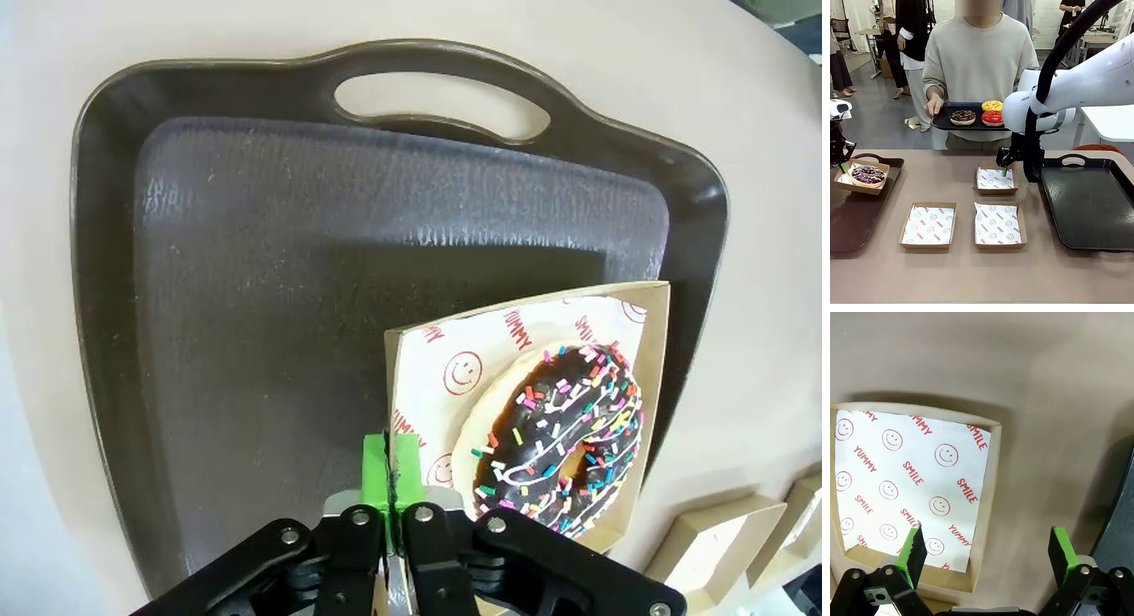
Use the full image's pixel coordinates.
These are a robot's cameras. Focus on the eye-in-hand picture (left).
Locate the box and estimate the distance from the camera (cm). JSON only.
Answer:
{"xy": [539, 327], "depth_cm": 16.7}

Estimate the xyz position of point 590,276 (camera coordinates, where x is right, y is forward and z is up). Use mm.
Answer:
(93, 216, 20)

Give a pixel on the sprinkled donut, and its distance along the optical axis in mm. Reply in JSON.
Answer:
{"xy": [527, 449], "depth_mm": 164}

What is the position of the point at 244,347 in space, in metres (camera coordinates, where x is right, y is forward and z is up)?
(-0.072, 0.204, -0.014)

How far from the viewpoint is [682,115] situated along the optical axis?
19.9cm

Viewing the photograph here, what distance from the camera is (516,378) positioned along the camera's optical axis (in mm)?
163

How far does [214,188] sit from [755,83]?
30.5cm

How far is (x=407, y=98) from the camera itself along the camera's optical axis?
0.585ft

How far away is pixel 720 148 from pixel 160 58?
0.943ft

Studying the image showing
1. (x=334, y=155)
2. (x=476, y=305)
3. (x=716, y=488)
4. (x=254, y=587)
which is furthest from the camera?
(x=716, y=488)

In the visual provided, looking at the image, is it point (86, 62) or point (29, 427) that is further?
point (29, 427)

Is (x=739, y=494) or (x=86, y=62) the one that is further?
(x=739, y=494)

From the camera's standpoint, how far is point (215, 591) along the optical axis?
2.89 inches

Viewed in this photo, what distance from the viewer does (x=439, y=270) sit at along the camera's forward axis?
0.673 feet

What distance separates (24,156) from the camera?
157mm

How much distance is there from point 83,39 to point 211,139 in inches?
3.38

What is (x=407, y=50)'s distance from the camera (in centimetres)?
14.1

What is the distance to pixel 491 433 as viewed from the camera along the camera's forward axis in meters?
0.164

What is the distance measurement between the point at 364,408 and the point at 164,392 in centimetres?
10.0
